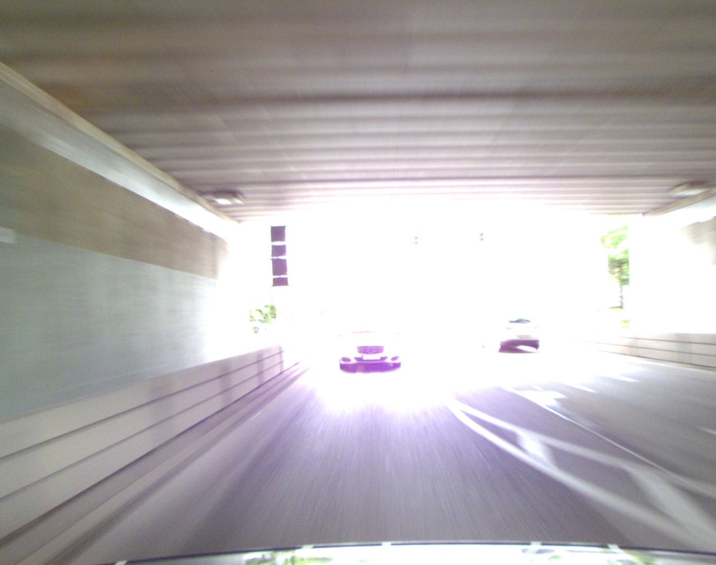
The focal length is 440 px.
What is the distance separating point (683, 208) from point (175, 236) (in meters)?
15.0

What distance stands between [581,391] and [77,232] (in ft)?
31.9

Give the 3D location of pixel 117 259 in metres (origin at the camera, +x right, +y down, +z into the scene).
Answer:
(-4.45, -0.37, 8.60)

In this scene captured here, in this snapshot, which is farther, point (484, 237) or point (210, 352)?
point (484, 237)

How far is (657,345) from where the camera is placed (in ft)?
36.0

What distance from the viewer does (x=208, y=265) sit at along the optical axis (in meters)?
13.0

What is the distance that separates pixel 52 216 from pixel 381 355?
821 cm

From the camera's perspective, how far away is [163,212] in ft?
34.6

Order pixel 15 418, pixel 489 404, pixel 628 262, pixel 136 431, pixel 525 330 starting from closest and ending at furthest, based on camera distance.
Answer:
pixel 136 431 → pixel 15 418 → pixel 489 404 → pixel 525 330 → pixel 628 262

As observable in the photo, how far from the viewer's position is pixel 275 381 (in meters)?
10.6

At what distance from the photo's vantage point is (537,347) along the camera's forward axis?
49.4 feet

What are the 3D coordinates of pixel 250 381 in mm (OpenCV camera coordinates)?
(-2010, 1901, 8341)

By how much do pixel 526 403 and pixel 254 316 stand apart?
2448 centimetres

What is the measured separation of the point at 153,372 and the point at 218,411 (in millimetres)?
3526

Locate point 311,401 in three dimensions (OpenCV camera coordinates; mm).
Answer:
(-925, 2400, 8730)

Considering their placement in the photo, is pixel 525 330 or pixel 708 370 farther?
pixel 525 330

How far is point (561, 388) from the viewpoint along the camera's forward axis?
30.2 feet

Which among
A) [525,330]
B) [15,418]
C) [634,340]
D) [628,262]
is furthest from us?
[628,262]

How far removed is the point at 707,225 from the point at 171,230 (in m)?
14.7

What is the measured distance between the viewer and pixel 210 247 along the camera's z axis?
1332cm

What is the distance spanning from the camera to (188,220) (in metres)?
11.9

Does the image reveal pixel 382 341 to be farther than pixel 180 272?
Yes

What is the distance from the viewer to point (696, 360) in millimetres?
9587
